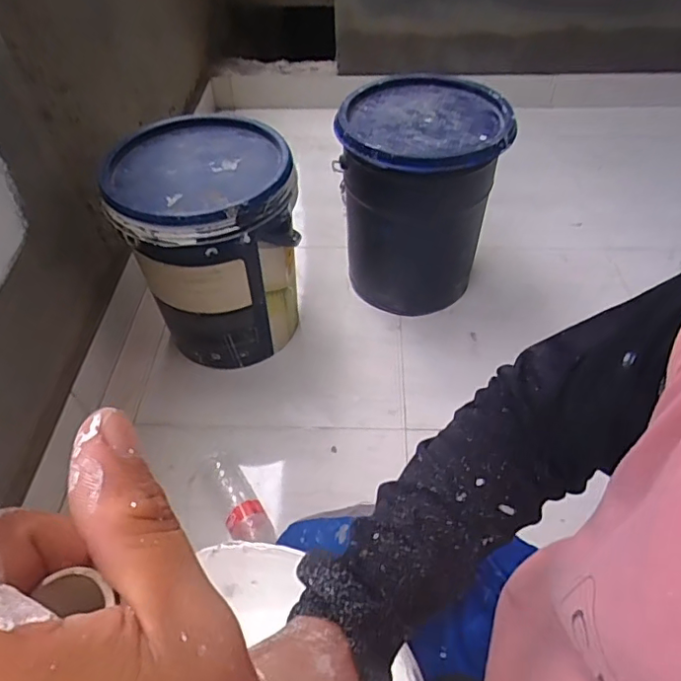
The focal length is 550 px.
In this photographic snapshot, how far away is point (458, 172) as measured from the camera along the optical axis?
33.80 inches

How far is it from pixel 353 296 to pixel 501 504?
33.35 inches

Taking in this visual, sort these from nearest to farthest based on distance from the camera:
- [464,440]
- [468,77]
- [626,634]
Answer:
1. [626,634]
2. [464,440]
3. [468,77]

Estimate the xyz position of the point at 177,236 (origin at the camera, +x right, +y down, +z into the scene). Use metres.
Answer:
(-0.240, -0.153, 0.808)

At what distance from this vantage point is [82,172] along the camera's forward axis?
993mm

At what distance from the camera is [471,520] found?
34.9cm

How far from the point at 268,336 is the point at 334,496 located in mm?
329

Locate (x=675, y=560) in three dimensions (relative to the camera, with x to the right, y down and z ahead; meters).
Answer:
(0.133, 0.087, 0.219)

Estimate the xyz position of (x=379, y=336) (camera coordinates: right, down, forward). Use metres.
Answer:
(0.080, -0.009, 1.131)

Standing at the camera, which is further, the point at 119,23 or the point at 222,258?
the point at 119,23

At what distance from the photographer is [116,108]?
3.602ft

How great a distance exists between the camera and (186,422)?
98.3 centimetres

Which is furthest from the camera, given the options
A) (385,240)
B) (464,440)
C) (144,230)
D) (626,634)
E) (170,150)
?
(385,240)

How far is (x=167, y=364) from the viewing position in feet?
3.463

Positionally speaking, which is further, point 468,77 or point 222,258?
point 468,77

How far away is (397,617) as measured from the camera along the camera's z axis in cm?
30.8

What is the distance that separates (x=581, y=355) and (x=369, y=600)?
0.624ft

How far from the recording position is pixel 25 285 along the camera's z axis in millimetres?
852

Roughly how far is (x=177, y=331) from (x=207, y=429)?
0.191 metres

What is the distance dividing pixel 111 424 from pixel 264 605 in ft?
1.738

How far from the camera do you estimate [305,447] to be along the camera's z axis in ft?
3.145

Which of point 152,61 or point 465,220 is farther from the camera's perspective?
point 152,61

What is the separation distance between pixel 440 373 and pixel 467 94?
0.512m
